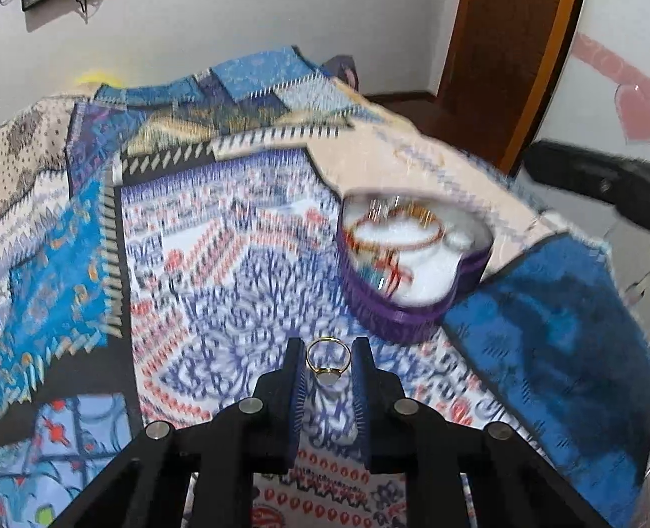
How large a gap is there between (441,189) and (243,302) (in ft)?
0.620

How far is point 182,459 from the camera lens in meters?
0.060

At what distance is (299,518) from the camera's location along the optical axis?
0.282 feet

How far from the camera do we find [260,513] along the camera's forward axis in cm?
8.4

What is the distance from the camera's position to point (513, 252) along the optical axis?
198mm

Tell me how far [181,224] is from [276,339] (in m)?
0.112

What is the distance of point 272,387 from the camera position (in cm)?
8.9

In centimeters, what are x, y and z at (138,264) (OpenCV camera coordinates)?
(-12.7, 0.0, 18.2)

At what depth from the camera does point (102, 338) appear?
0.433 ft

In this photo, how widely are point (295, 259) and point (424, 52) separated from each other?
6.947 feet

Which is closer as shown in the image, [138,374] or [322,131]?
[138,374]

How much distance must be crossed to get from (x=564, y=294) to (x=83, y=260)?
33.8 cm

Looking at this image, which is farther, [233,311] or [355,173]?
[355,173]

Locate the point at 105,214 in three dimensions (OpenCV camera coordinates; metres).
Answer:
(-0.167, -0.038, 0.189)

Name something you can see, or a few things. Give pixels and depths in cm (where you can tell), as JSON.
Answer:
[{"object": "gold ring", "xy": [328, 361]}, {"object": "patterned bedspread", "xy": [209, 268], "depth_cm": 18.6}, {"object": "purple heart-shaped jewelry box", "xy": [409, 263], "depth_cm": 17.0}]

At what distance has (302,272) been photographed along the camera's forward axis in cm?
19.2

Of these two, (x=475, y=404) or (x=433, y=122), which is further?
(x=433, y=122)

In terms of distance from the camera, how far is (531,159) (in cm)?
10.1
